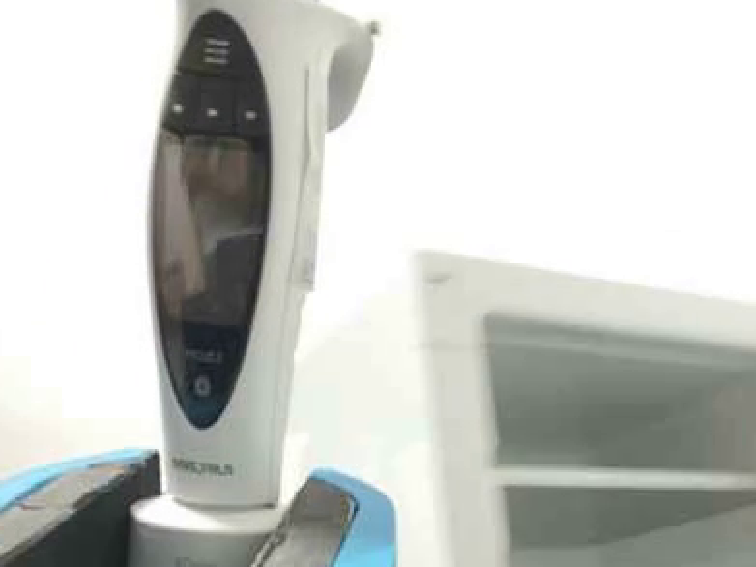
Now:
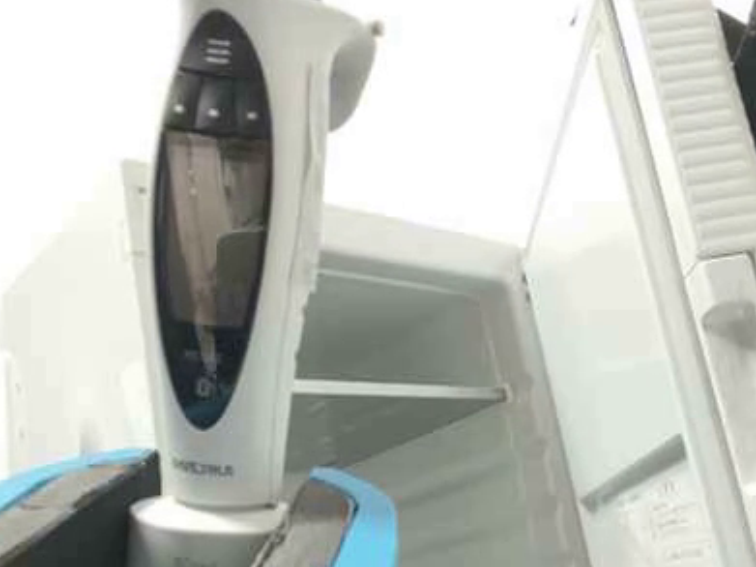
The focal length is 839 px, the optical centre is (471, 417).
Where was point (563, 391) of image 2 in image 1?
out of view
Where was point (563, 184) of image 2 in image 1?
out of view
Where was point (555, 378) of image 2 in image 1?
out of view
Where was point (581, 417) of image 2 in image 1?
out of view
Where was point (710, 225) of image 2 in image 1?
out of view
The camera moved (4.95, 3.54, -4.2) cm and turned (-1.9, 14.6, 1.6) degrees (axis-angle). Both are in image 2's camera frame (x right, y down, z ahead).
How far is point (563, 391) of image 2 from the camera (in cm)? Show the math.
Match in image 1: out of view, so can't triangulate
Depth by eye ≈ 59.7 cm
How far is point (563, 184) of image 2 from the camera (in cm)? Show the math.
Match in image 1: out of view, so can't triangulate
Depth by eye ≈ 49.5 cm
